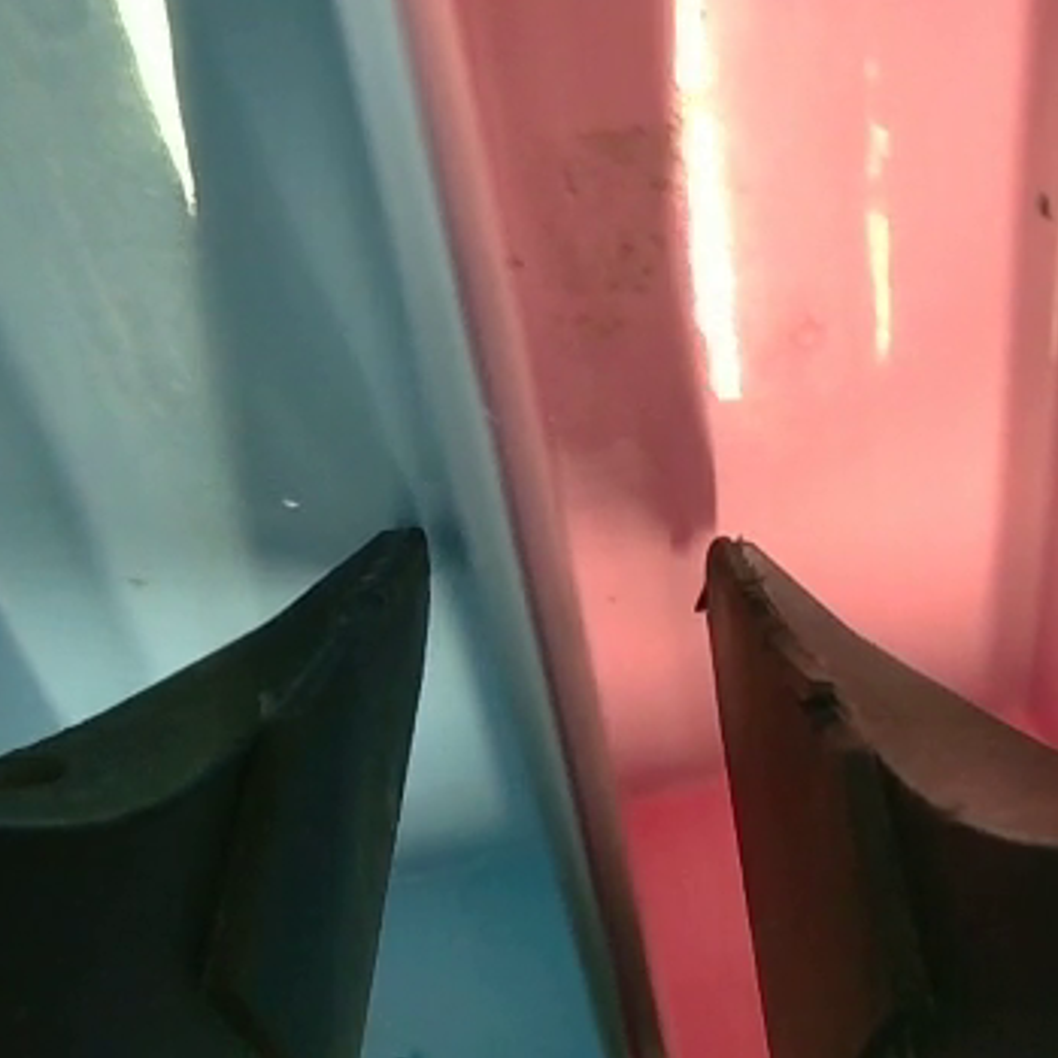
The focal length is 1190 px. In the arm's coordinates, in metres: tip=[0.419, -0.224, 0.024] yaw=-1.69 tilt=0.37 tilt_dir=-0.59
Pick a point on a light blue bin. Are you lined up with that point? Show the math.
Light blue bin: at (37, 331)
Spot straight below the gripper: (555, 522)
Offset right in the picture: about -0.058 m
Offset up in the picture: about 0.031 m
Picture right, in the arm's axes = (cos(yaw), sin(yaw)) = (cos(-1.69), sin(-1.69)) = (-0.119, -0.993)
Picture up, in the arm's axes = (-sin(yaw), cos(yaw)) = (0.993, -0.119)
Move = offset right * picture right + offset up * picture up = -0.058 * (-0.119, -0.993) + 0.031 * (0.993, -0.119) = (0.038, 0.054) m
Target = tip + move = (0.419, -0.224) + (0.038, 0.054) = (0.457, -0.170) m
Distance to move = sqrt(0.038^2 + 0.054^2) = 0.066 m
Lined up (within 0.02 m)? 0.066 >= 0.02, so no
